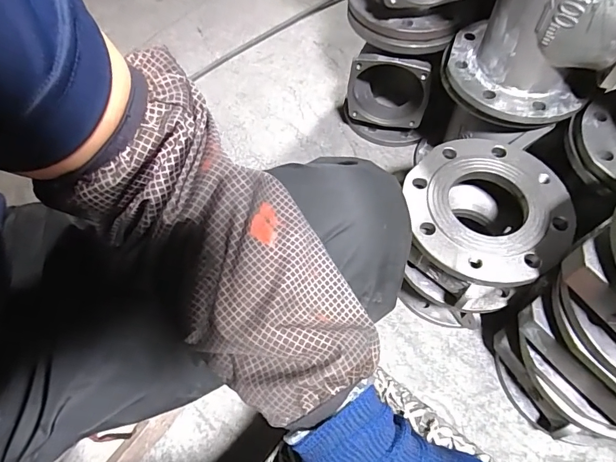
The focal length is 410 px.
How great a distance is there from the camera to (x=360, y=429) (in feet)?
0.694

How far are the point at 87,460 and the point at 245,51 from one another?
870mm

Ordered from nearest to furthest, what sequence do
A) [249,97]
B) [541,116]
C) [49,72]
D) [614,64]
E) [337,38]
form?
[49,72] < [614,64] < [541,116] < [249,97] < [337,38]

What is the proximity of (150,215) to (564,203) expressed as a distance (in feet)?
1.608

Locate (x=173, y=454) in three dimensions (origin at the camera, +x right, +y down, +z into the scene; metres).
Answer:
(-0.195, 0.326, 0.609)

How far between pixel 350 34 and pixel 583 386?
903 mm

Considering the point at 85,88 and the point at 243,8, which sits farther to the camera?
the point at 243,8

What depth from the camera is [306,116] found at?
0.911 m

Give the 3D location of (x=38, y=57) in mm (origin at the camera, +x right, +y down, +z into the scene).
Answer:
(-101, -65, 160)

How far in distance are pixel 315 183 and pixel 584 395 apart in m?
0.432

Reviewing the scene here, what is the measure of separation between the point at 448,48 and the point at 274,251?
1.822 feet

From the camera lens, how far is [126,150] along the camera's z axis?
0.210 meters

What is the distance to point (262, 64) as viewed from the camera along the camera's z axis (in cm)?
98.3

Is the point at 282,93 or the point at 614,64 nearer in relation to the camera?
the point at 614,64

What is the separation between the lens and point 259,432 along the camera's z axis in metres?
0.621

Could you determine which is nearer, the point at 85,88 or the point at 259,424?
the point at 85,88

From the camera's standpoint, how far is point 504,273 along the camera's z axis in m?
0.469

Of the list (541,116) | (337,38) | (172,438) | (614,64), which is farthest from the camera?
(337,38)

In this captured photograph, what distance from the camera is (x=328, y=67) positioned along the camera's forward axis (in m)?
0.981

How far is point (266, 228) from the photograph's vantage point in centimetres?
25.0

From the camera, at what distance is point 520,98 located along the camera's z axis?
0.550m

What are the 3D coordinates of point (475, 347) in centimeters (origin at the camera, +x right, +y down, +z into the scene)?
(26.9, 18.6, 65.0)

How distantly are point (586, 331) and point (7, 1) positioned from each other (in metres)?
0.509
